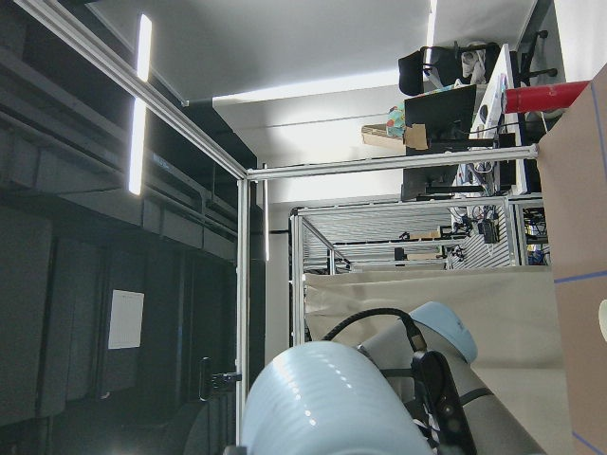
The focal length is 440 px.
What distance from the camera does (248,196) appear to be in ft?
4.73

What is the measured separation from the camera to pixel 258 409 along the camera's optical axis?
0.14 m

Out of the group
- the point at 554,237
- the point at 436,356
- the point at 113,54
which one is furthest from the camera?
the point at 554,237

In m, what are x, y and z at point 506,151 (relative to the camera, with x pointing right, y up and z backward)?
(0.593, 0.220, -1.286)

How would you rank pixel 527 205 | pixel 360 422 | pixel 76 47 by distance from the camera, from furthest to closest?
pixel 527 205 > pixel 76 47 > pixel 360 422

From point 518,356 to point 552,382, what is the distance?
0.473 ft

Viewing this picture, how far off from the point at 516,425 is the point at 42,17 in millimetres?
817

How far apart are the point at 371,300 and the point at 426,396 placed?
156.2 centimetres

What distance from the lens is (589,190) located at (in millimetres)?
966

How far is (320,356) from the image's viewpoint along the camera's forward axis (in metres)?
0.15

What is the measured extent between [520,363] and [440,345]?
4.921 feet

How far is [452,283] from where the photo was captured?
1805mm

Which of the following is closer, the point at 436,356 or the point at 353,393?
the point at 353,393

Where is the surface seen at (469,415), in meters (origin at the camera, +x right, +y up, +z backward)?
(0.146, -0.167, -0.386)

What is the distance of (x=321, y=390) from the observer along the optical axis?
0.13m

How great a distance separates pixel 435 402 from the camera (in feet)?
1.08

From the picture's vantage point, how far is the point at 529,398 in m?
1.68

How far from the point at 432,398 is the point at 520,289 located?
5.303ft

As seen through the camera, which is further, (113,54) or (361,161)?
(361,161)

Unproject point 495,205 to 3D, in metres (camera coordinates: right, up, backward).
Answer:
(0.829, 0.091, -1.904)

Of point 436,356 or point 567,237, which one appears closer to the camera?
point 436,356

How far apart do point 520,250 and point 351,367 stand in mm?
1886

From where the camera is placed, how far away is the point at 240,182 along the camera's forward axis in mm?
1430
